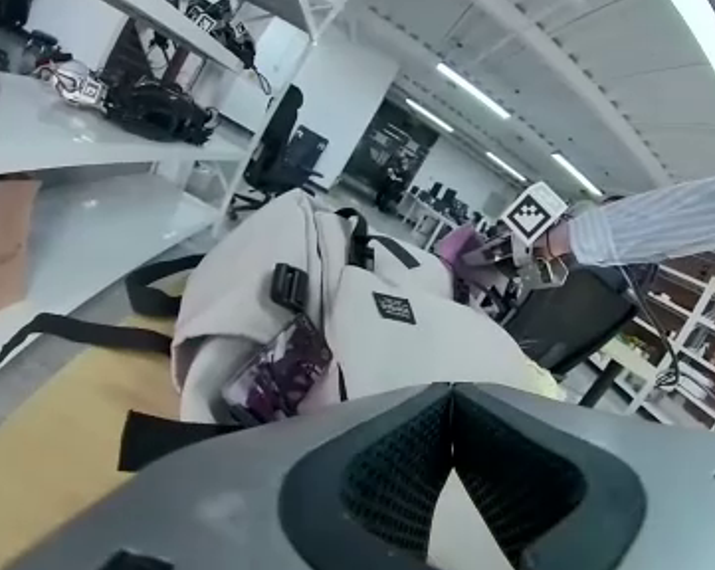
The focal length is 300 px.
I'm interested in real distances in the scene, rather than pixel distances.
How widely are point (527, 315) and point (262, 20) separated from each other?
2.26 m

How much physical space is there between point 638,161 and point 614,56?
1.49m

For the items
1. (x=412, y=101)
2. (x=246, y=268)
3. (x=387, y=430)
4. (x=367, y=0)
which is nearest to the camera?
(x=387, y=430)

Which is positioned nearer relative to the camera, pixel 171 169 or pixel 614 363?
pixel 614 363

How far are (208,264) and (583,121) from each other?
420.1 cm

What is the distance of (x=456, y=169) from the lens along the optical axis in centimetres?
426.9

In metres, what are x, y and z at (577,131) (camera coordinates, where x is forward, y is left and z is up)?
(2.935, -2.858, 2.042)

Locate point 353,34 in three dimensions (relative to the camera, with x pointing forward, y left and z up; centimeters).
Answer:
(407.8, 32.0, 411.9)

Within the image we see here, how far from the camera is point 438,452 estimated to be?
3.86 inches

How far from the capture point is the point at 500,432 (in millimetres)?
76

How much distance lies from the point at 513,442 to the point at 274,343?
0.18 m

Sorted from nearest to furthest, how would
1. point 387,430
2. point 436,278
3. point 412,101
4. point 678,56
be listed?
1. point 387,430
2. point 436,278
3. point 678,56
4. point 412,101

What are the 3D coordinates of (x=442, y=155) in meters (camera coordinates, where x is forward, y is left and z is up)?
(4.251, -1.263, 2.027)

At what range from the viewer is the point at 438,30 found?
289.3 cm

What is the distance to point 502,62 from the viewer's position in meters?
2.69

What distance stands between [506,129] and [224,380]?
4.83 meters

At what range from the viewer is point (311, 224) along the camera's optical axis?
0.31 m

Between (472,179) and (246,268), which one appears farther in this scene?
(472,179)

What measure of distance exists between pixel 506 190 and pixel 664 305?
2941 mm

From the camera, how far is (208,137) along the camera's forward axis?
1.33 m

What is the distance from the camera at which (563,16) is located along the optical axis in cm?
148.3

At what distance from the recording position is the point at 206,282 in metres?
0.23

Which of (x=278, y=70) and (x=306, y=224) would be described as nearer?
(x=306, y=224)
